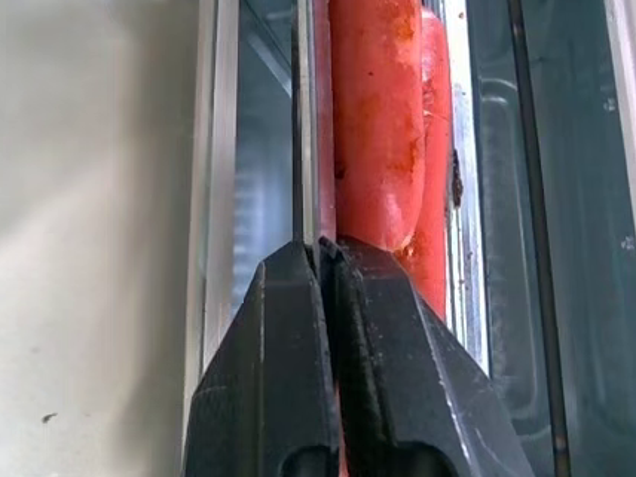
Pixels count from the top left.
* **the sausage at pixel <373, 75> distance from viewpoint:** 10.0 centimetres
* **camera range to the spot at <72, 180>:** 22.2 centimetres
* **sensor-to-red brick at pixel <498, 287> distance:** red brick not visible
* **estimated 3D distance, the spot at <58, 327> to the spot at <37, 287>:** 1.7 centimetres
